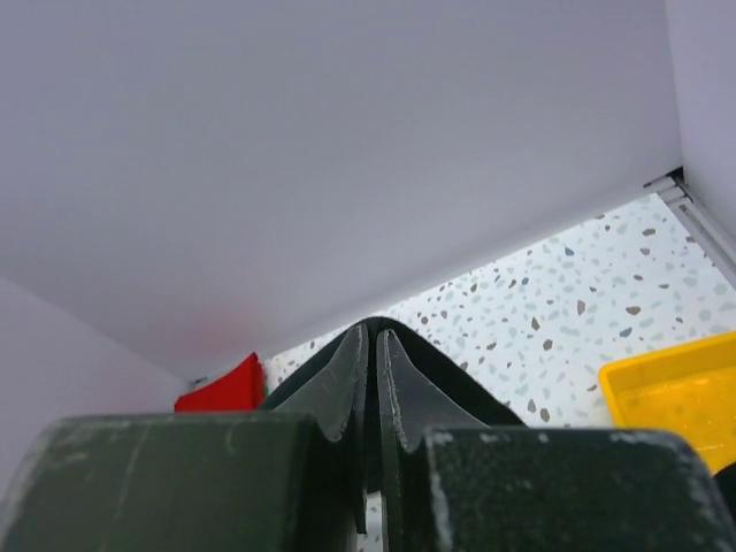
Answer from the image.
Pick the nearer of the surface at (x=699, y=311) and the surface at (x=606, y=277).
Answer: surface at (x=699, y=311)
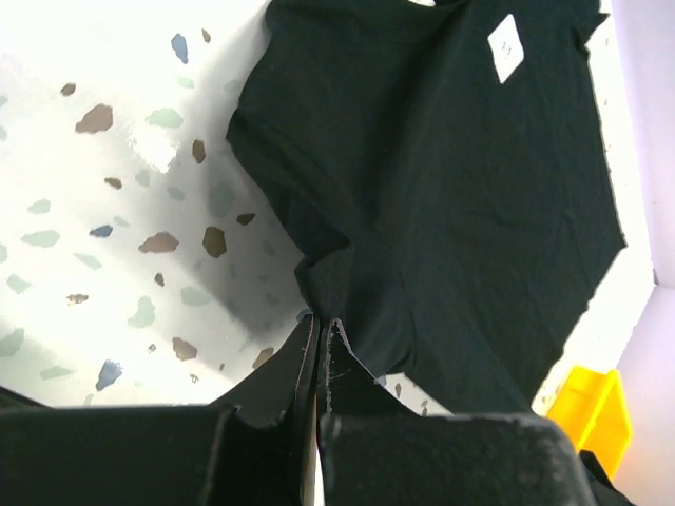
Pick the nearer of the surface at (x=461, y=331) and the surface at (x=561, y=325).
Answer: surface at (x=461, y=331)
